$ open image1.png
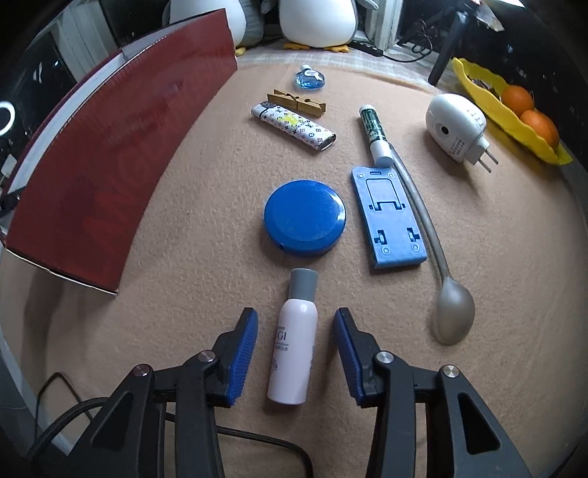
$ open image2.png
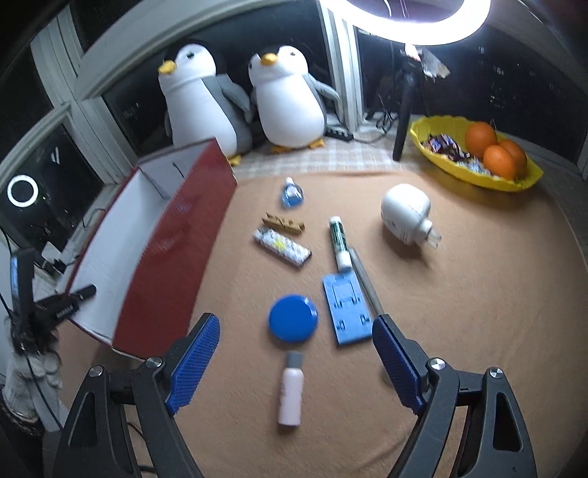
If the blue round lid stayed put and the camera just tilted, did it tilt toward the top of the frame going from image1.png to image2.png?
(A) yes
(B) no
A
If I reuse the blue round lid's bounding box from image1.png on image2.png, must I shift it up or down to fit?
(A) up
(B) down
B
